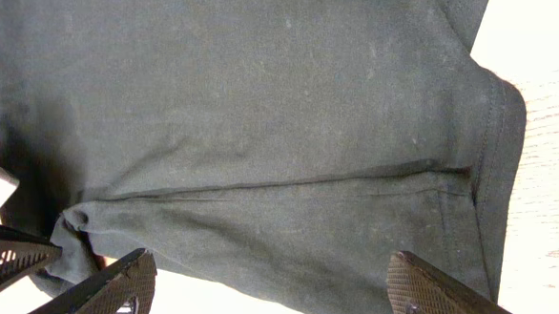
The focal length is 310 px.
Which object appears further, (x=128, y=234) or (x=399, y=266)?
(x=128, y=234)

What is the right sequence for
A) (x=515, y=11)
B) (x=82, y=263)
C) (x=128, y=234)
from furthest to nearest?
(x=82, y=263) → (x=128, y=234) → (x=515, y=11)

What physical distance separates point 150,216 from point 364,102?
0.751 feet

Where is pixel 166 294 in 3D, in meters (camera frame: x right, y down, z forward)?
(-0.122, 0.148, 0.329)

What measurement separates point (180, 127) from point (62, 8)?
188 millimetres

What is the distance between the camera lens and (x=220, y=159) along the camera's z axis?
25.9cm

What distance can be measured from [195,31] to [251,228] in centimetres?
16.7

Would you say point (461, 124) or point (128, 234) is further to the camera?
point (128, 234)

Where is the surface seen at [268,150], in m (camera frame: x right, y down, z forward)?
(-0.009, -0.005, 0.238)

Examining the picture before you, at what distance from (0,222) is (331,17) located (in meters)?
0.444

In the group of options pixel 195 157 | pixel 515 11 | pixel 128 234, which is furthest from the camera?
pixel 128 234

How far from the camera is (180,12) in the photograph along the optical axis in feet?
0.805

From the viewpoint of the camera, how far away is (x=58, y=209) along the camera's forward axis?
0.381m

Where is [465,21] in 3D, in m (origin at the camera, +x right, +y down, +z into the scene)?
(0.101, -0.074, 0.169)

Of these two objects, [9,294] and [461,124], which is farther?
[9,294]

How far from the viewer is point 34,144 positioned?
1.242 feet

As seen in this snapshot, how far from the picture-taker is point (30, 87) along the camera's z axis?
358mm

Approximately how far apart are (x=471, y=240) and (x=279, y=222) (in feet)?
0.424

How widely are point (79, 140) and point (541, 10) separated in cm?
40.1

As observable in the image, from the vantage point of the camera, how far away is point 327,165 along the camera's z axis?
220mm

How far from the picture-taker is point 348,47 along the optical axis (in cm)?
19.7

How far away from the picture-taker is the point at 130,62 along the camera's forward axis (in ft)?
0.920

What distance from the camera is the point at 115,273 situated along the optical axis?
0.238ft
